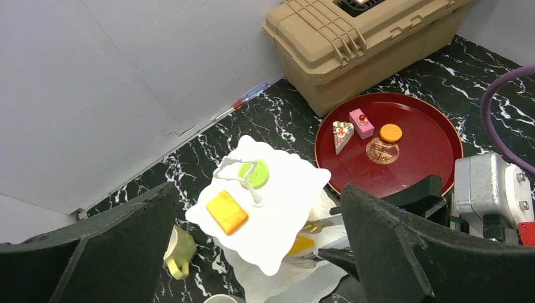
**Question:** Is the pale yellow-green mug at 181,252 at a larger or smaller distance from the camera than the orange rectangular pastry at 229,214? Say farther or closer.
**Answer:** Farther

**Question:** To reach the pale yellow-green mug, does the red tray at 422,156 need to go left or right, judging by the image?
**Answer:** Left

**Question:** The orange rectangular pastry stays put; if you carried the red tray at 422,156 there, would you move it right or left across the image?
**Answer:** Left

